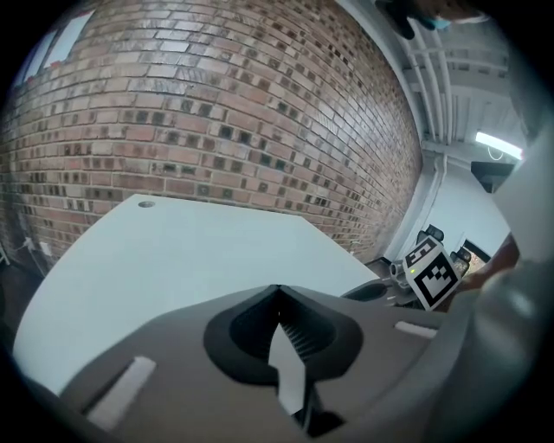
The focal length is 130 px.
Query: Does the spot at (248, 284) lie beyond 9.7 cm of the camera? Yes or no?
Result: yes
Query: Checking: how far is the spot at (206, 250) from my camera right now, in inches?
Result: 10.4
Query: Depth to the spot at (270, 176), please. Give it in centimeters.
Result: 58.1
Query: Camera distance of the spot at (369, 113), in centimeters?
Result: 64.8
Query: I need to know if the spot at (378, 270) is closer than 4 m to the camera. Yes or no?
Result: yes
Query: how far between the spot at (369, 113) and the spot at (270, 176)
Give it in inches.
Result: 34.6
